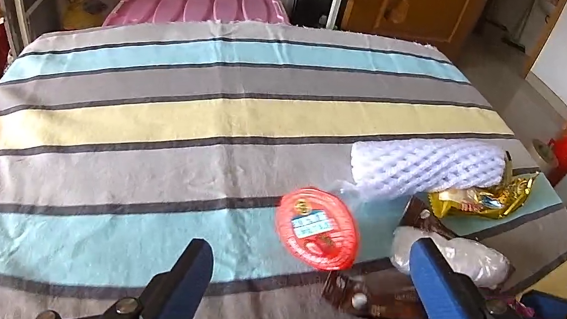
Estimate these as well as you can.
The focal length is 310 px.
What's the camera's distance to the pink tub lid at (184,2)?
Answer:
81cm
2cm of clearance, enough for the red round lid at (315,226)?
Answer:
No
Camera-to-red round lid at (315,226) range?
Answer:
15cm
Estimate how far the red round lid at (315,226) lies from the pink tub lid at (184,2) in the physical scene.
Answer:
92cm
